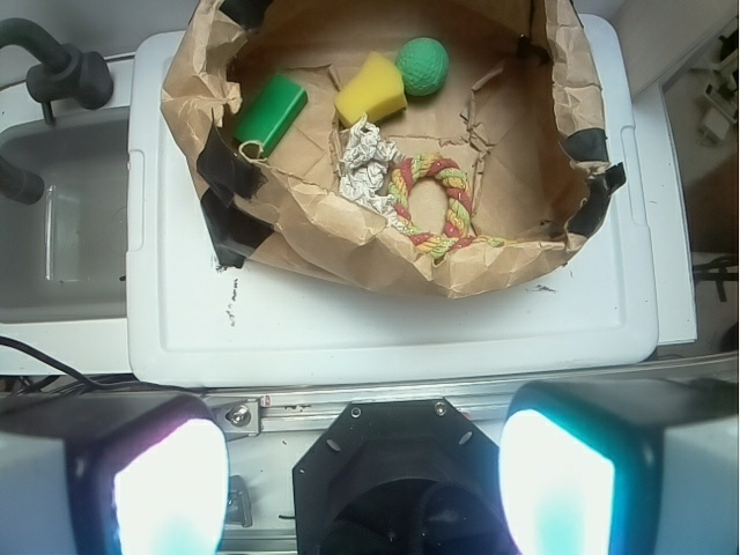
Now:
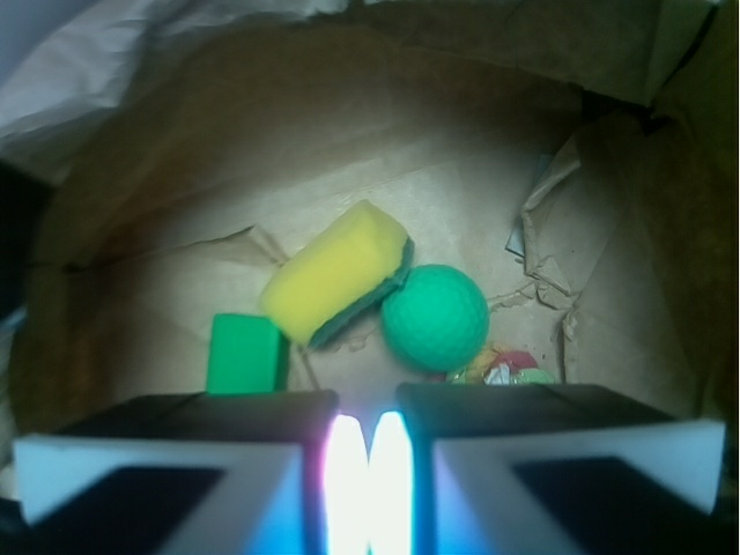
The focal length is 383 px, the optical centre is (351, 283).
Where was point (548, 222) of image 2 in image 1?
[485, 106]
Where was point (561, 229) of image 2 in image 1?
[491, 111]
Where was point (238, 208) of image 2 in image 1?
[324, 58]
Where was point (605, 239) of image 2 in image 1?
[514, 123]
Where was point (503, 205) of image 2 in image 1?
[463, 93]
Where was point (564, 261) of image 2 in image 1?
[489, 128]
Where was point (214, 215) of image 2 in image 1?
[310, 58]
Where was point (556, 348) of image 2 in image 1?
[474, 169]
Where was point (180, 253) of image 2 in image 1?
[287, 73]
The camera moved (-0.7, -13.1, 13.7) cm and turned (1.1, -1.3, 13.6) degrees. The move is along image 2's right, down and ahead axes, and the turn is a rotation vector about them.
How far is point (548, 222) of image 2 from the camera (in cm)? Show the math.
In image 1: (485, 106)
Lens distortion: small
With the camera's turn undone = (485, 106) rotated by (-1.1, 1.3, -13.6) degrees = (449, 86)
Disparity in y = 86 − 222 = -136 px
Pixels from centre = 86 − 283 = -197 px
Depth = (focal length × move down − pixels from centre × move ahead) / disparity = (383 × (-13.1) − (-197) × 13.7) / (-136) = (-5017.3 − (-2698.9)) / (-136) = -2318.4 / (-136) = 17.0 cm
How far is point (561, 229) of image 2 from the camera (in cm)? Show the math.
In image 1: (491, 111)
Lens distortion: small
With the camera's turn undone = (491, 111) rotated by (-1.1, 1.3, -13.6) degrees = (456, 90)
Disparity in y = 90 − 229 = -139 px
Pixels from centre = 90 − 283 = -193 px
Depth = (focal length × move down − pixels from centre × move ahead) / disparity = (383 × (-13.1) − (-193) × 13.7) / (-139) = (-5017.3 − (-2644.1)) / (-139) = -2373.2 / (-139) = 17.1 cm
